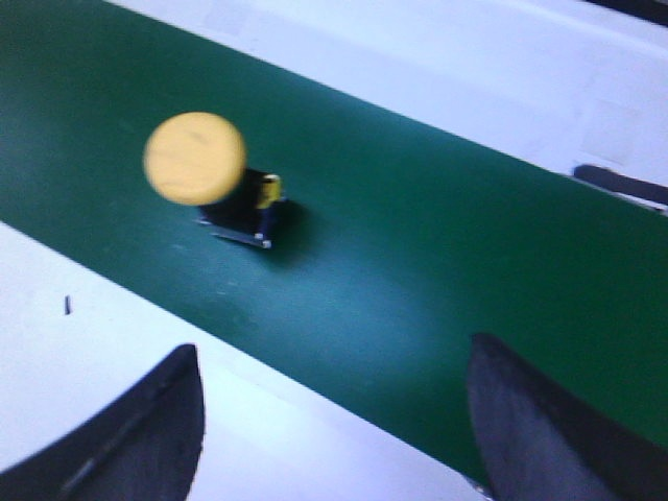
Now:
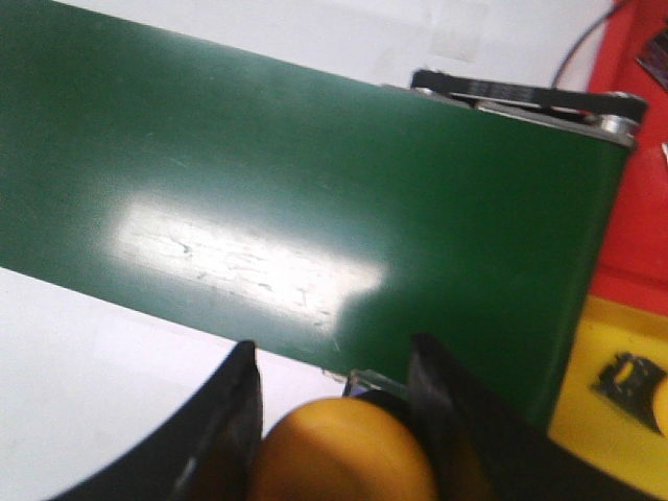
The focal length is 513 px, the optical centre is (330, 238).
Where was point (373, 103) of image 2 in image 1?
[548, 190]
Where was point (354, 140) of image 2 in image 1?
[524, 223]
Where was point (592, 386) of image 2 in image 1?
out of view
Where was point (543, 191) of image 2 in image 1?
out of view
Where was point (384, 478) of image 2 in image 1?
out of view
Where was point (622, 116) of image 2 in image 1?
out of view
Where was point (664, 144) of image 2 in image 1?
out of view
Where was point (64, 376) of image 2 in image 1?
hidden
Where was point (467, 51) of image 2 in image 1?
[618, 154]
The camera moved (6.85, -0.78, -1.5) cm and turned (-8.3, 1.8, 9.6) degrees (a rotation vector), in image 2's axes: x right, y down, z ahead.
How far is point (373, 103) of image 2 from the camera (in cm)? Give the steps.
Same point in image 1: (548, 190)
Lens distortion: small
With the camera's turn undone = (548, 190) rotated by (8.3, -1.8, -9.6) degrees = (518, 79)
Shift in x = 518 - 373 = 145 px
Pixels from centre = 518 - 330 = 188 px
Depth = (focal length * move right - pixels from centre * move ahead) / shift = (513 * 6.85 - 188 * (-1.5)) / 145 = (3514.05 - (-282)) / 145 = 3796.05 / 145 = 26.2 cm
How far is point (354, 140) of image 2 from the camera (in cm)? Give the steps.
Same point in image 1: (524, 223)
Lens distortion: small
With the camera's turn undone = (524, 223) rotated by (8.3, -1.8, -9.6) degrees = (498, 117)
Shift in x = 498 - 354 = 144 px
Pixels from centre = 498 - 330 = 168 px
Depth = (focal length * move right - pixels from centre * move ahead) / shift = (513 * 6.85 - 168 * (-1.5)) / 144 = (3514.05 - (-252)) / 144 = 3766.05 / 144 = 26.2 cm
